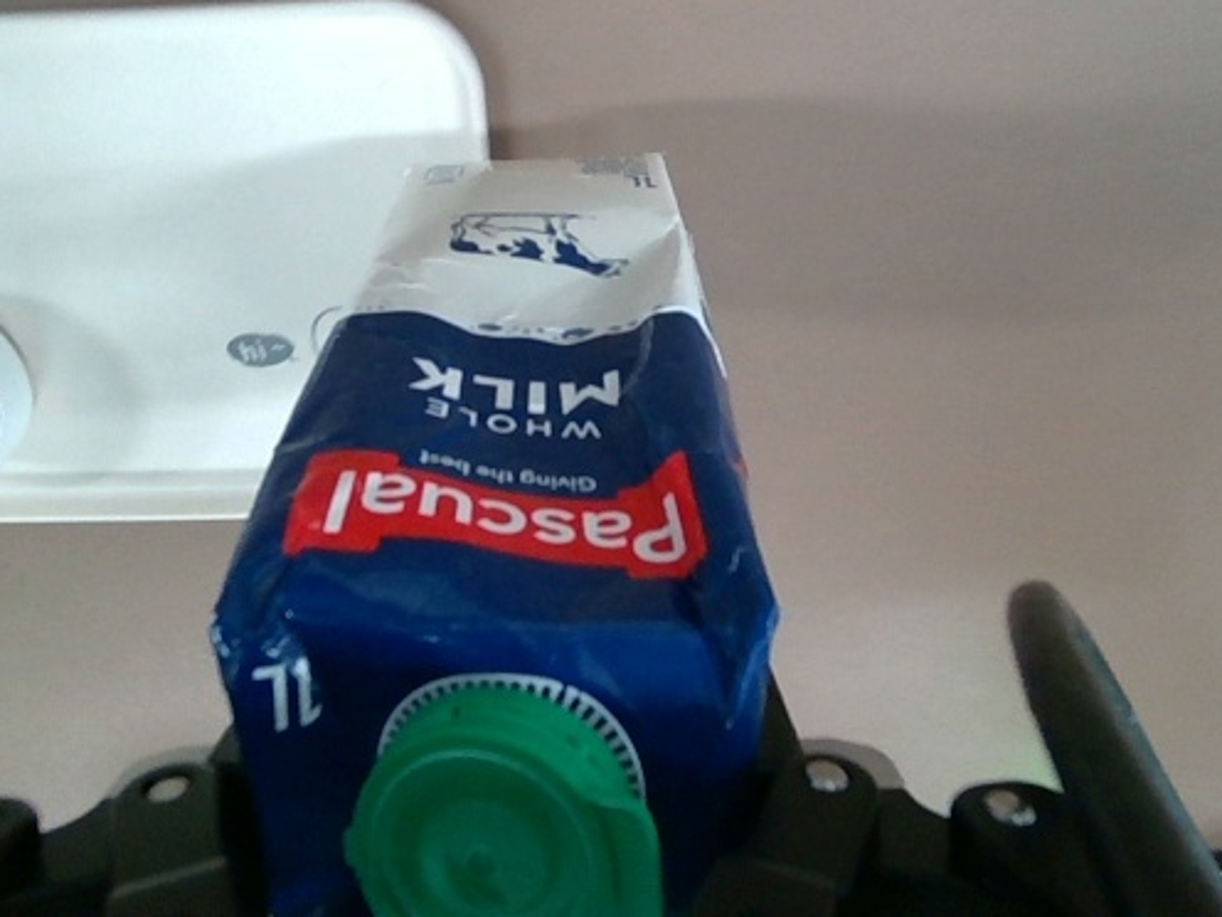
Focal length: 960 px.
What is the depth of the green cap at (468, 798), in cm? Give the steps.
Physical span ≈ 3.3 cm
Edges: (358, 798), (644, 798)
Span in the image = 644 - 358 = 286 px
Distance from the camera = focal length * physical span / span in the image = 960 * 3.3 / 286 = 11.1 cm
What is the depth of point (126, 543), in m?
0.455
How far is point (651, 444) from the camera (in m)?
0.145
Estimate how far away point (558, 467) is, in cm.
13.9
